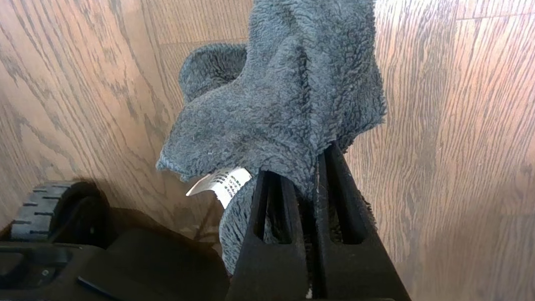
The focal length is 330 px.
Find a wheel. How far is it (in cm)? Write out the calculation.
Pixel: (62, 211)
Edge pixels: (19, 209), (107, 214)
Size in pixels = sqrt((107 - 19)^2 + (214 - 209)^2) = 88 px
Real size ≈ 12.5 cm
Distance from the camera = focal length * real size / size in pixels = 330 * 12.5 / 88 = 46.9 cm
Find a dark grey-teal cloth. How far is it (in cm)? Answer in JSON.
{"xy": [282, 91], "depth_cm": 10.8}
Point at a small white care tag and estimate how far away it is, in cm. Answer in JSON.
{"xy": [224, 179], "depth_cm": 13.0}
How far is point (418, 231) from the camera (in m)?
0.547
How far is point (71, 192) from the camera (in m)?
0.463
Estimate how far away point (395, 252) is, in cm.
56.9
